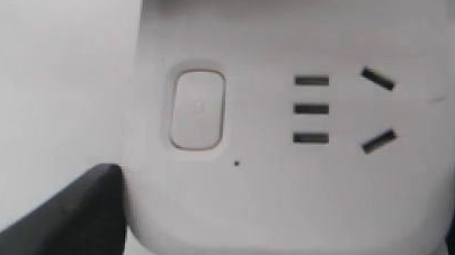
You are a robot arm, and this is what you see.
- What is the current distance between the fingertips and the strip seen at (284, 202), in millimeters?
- Roughly 11 mm.
